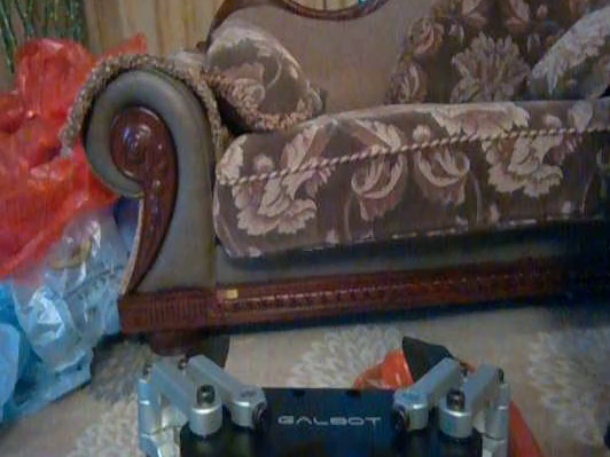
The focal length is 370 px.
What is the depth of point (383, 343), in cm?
107.7
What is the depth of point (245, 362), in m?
1.04
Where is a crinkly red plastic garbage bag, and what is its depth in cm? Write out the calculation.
Pixel: (30, 187)
Opposite edges: (11, 274), (58, 40)
Size in pixels = sqrt((58 - 11)**2 + (274 - 40)**2) = 239 px
Physical size ~ 68.6 cm
Depth = focal length * physical size / size in pixels = 370 * 68.6 / 239 = 106.2 cm
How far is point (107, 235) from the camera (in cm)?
107.7
